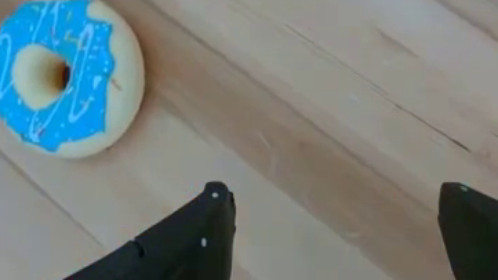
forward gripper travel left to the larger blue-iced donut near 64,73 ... 12.7 centimeters.
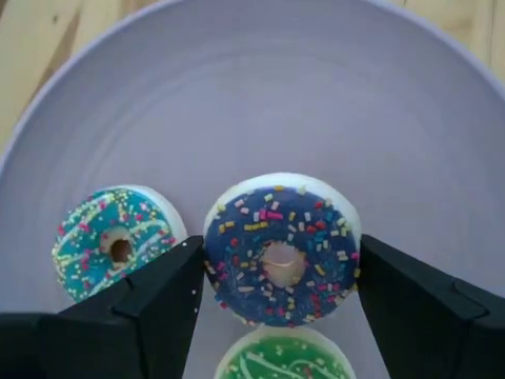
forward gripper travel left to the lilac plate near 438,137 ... 0.8 centimeters.
